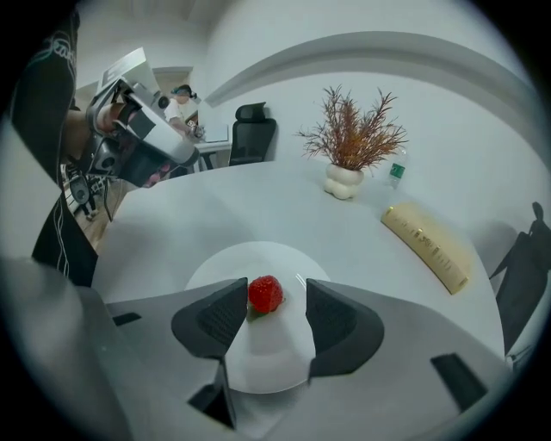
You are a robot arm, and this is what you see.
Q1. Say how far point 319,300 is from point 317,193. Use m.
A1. 0.310 meters

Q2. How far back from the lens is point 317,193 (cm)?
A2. 35.4 centimeters

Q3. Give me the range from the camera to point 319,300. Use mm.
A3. 85 millimeters

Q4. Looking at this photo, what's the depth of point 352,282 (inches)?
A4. 5.5 inches

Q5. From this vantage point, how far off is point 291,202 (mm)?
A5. 297 millimeters

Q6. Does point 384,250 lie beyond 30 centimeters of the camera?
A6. no

